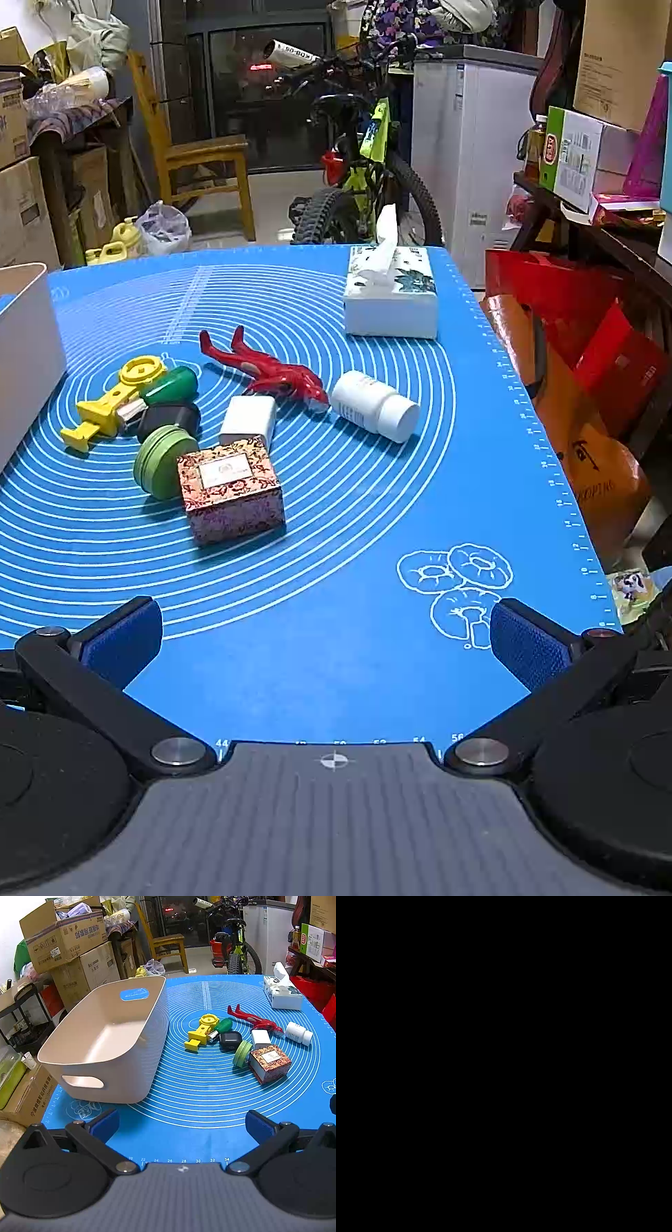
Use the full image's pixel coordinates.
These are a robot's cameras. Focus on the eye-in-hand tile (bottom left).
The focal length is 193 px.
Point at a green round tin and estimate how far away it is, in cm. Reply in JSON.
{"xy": [242, 1053], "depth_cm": 32.2}
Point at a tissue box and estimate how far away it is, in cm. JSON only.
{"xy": [281, 993], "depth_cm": 45.4}
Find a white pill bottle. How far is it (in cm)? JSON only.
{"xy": [299, 1032], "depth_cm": 36.0}
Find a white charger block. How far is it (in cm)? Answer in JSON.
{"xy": [260, 1039], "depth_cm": 37.0}
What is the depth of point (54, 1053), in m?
0.313
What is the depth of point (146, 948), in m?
1.813
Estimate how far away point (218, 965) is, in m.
2.035
